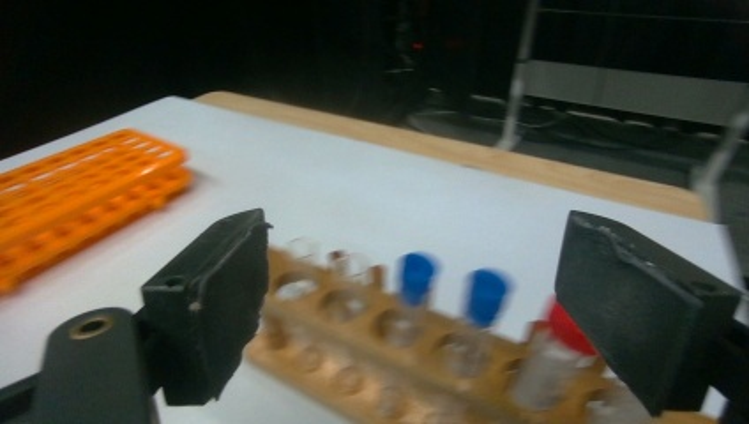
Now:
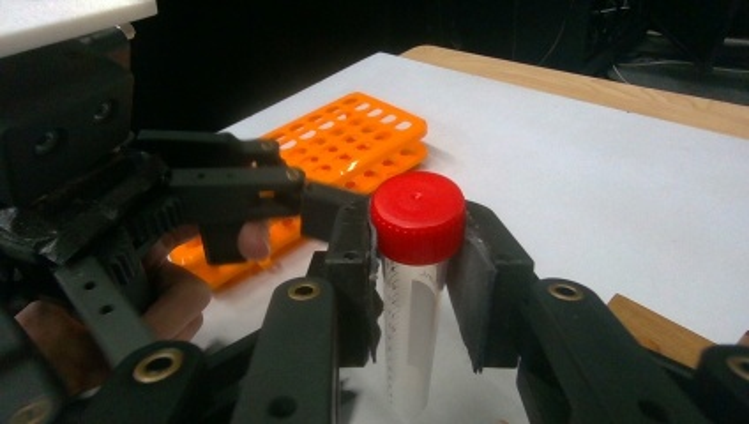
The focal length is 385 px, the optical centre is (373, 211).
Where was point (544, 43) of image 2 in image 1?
[349, 94]
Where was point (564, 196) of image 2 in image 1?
[300, 202]
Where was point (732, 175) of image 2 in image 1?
[408, 178]
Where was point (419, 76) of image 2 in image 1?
[204, 117]
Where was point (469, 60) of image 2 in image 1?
[254, 104]
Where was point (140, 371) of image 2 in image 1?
on the gripper
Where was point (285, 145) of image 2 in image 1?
[41, 177]
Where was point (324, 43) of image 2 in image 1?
[129, 87]
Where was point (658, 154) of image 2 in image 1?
[369, 168]
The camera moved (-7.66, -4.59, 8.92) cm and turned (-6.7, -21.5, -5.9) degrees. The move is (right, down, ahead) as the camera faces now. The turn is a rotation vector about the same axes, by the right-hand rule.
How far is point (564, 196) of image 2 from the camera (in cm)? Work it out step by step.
Same point in image 1: (300, 202)
Lens distortion: small
Without the rotation = (300, 202) rotated by (6.7, 21.5, 5.9) degrees = (450, 156)
Disparity in x = 450 - 564 = -114 px
Pixels from centre = 450 - 373 = 77 px
Depth = (focal length * move right - pixels from centre * move ahead) / disparity = (385 * (-7.66) - 77 * 8.92) / (-114) = (-2949.1 - 686.84) / (-114) = -3635.94 / (-114) = 31.9 cm
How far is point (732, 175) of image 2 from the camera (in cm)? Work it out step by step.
Same point in image 1: (408, 178)
Lens distortion: small
Without the rotation = (408, 178) rotated by (6.7, 21.5, 5.9) degrees = (575, 137)
Disparity in x = 575 - 732 = -157 px
Pixels from centre = 575 - 373 = 202 px
Depth = (focal length * move right - pixels from centre * move ahead) / disparity = (385 * (-7.66) - 202 * 8.92) / (-157) = (-2949.1 - 1801.84) / (-157) = -4750.94 / (-157) = 30.3 cm
